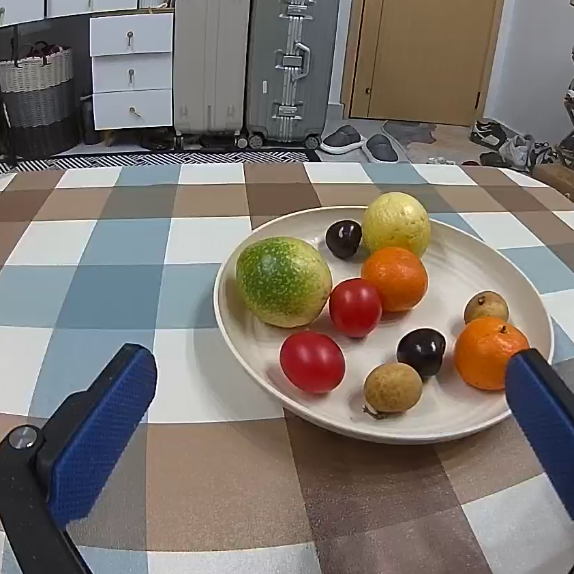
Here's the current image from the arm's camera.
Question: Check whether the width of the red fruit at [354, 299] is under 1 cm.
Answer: No.

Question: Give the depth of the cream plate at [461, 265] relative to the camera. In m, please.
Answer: Close to 0.341 m.

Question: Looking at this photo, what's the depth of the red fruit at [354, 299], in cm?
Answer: Looks like 25.1 cm.

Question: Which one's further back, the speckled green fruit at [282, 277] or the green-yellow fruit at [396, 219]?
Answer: That would be the green-yellow fruit.

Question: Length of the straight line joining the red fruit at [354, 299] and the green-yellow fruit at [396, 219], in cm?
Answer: About 8.9 cm.

